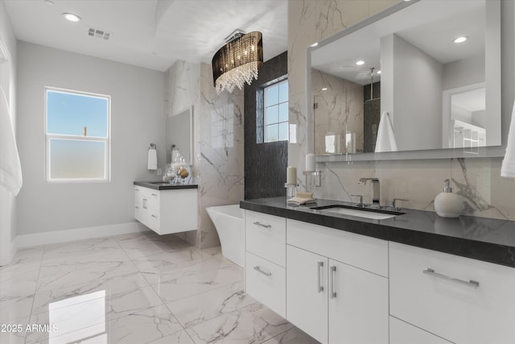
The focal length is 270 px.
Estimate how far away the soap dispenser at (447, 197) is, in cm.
128.4
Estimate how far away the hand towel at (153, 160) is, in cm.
468.8
